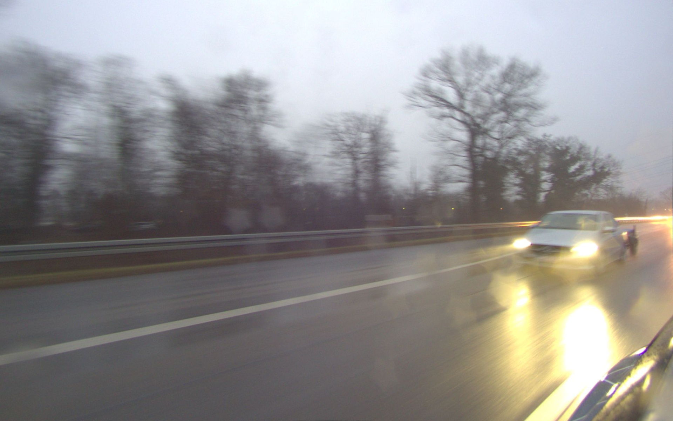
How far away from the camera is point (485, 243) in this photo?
607 inches

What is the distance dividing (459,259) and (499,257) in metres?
1.68

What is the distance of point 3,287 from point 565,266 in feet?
39.3

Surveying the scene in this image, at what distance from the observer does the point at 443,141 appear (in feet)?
142

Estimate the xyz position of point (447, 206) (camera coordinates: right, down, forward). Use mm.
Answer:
(19745, -44, 59340)

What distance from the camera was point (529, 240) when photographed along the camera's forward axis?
904 cm

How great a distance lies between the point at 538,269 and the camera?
8641 millimetres

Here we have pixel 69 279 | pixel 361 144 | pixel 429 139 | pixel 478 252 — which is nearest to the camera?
pixel 69 279

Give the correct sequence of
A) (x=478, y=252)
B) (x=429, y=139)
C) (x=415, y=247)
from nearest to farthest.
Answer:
1. (x=478, y=252)
2. (x=415, y=247)
3. (x=429, y=139)

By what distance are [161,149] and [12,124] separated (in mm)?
16652

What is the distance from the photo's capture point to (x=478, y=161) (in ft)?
144

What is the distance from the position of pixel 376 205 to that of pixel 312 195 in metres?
8.73

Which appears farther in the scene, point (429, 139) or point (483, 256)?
point (429, 139)

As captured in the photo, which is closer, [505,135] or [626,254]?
[626,254]

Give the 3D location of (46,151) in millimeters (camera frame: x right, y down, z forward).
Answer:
(-39394, -7269, 47957)

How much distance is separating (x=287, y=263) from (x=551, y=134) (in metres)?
75.4

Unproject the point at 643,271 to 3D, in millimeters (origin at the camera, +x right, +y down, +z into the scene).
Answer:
(7662, 1539, 8566)

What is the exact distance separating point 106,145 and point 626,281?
39658mm

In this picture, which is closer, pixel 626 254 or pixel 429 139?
pixel 626 254

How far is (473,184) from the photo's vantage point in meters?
41.5

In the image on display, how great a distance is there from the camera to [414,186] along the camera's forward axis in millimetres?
53770

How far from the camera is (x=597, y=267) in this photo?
26.4ft

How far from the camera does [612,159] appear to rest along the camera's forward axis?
62.7 metres
